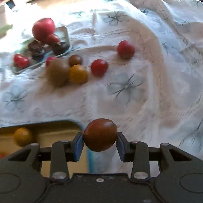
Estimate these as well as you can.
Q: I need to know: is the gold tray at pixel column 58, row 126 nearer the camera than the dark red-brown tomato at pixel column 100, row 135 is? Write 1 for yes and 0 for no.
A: 0
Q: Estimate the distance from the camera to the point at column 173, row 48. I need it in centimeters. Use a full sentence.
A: From the viewpoint of this photo, the point at column 173, row 48 is 29.9 cm away.
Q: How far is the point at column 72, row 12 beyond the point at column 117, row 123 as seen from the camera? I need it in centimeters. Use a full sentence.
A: Behind the point at column 117, row 123, at a greater camera distance, sits the point at column 72, row 12, by 24.9 cm.
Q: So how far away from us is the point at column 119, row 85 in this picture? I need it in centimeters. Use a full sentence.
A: The depth of the point at column 119, row 85 is 25.7 cm.
